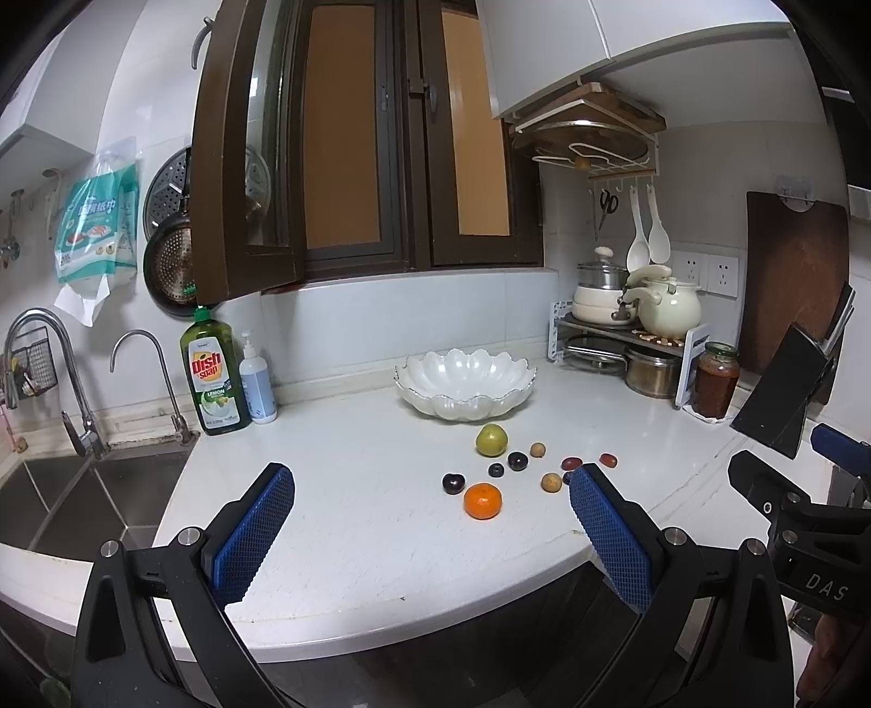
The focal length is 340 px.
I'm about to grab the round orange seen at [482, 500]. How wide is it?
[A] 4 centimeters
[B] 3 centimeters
[A] 4 centimeters
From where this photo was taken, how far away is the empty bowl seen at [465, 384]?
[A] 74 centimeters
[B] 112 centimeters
[A] 74 centimeters
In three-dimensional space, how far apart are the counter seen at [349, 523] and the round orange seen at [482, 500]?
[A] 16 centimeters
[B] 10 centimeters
[A] 16 centimeters
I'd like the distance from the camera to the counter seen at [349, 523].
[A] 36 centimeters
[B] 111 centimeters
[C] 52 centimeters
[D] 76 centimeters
[A] 36 centimeters
